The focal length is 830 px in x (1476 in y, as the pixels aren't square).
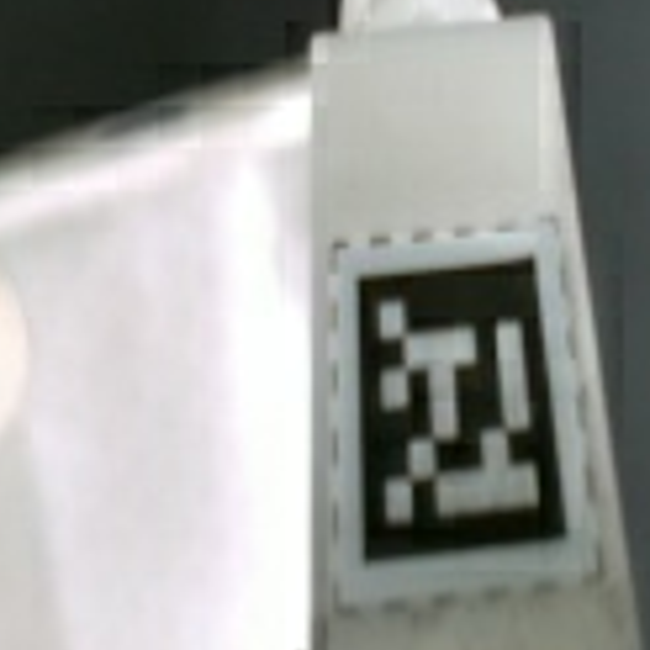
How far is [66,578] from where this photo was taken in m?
0.253

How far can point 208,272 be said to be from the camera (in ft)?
0.780

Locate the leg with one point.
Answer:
(457,361)

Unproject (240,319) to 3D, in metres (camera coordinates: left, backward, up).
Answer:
(0.024, -0.239, 0.001)

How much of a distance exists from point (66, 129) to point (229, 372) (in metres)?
0.057

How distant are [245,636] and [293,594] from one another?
0.052ft

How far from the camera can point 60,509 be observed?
24.9 cm

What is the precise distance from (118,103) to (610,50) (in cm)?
13.6

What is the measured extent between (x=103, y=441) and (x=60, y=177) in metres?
0.043

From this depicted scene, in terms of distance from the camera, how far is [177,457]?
0.807 feet

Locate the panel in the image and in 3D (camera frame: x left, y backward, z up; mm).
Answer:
(60, 414), at (74, -245, -14)

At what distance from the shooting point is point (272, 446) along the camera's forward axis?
24.5 cm

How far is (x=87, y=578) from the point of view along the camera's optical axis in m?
0.252

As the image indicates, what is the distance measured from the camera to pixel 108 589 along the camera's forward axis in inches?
9.95

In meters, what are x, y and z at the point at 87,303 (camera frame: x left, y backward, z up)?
(0.065, -0.240, 0.003)

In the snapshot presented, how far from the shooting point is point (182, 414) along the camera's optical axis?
0.244 m
